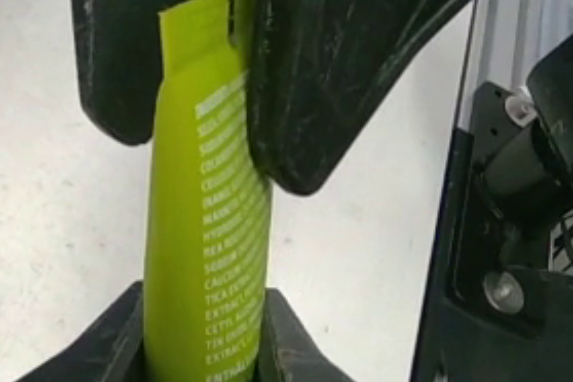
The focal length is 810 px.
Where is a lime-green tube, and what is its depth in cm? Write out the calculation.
Location: (208, 220)
Edge pixels: (145, 338), (258, 339)
Size in pixels = √((258 − 145)² + (339 − 338)²) = 113 px
Real size ≈ 1.5 cm
Depth = focal length × real size / size in pixels = 810 × 1.5 / 113 = 10.8 cm
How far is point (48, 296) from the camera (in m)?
0.408
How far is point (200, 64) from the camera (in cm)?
9.6
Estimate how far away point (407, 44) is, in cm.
11.1
